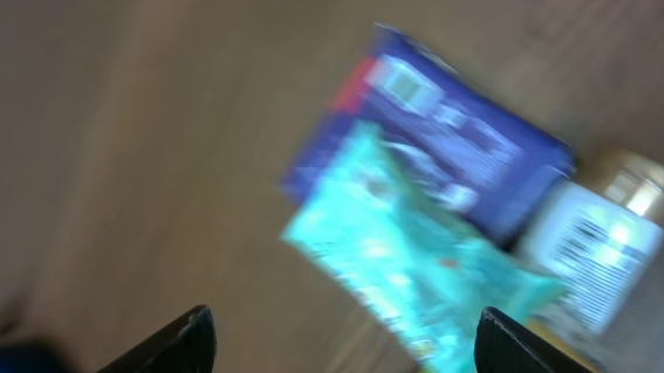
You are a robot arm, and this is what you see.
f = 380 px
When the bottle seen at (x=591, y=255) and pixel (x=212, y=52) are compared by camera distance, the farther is pixel (x=212, y=52).
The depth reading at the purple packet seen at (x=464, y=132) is 20.2 cm.
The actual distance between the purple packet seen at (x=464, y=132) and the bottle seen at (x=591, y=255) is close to 8.9 cm.
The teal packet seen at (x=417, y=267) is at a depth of 20.4 cm.
